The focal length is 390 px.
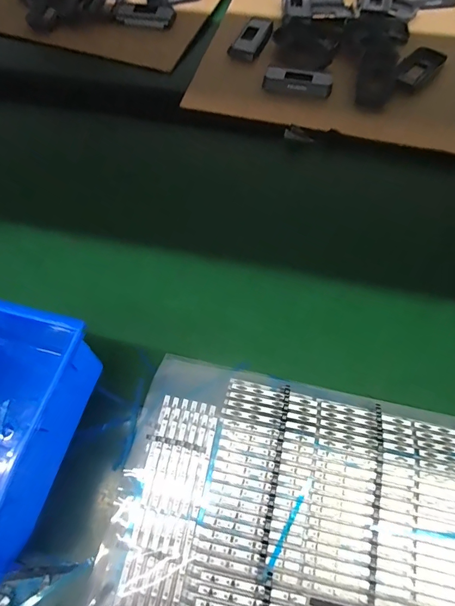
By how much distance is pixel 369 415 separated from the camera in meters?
0.266

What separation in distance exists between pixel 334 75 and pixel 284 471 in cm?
41.1

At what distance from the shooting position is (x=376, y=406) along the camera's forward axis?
0.272m

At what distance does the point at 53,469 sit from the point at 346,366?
0.739ft

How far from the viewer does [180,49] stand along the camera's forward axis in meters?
0.486

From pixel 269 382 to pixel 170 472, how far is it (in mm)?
90

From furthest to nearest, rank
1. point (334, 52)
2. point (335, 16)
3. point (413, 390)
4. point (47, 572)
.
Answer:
point (335, 16)
point (334, 52)
point (413, 390)
point (47, 572)

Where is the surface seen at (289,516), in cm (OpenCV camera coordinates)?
(3.8, 13.1, 24.1)

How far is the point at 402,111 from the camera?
0.411 meters

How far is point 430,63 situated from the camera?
44.1 centimetres

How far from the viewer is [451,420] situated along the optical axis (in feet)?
0.884

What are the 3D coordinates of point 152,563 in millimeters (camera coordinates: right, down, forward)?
(-44, 153, 231)

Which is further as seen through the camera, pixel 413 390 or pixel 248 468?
pixel 413 390

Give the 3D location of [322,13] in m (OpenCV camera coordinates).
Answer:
(0.119, -0.363, 0.492)

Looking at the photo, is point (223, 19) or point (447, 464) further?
point (223, 19)

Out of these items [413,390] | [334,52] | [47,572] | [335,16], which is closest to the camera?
[47,572]

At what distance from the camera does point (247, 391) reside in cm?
27.4

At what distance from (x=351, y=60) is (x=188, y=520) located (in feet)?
1.587

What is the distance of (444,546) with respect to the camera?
0.762 feet

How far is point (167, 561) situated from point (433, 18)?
0.643m

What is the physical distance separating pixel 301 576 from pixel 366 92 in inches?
17.44

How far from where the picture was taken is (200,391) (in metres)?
0.275

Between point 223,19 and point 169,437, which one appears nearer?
point 169,437
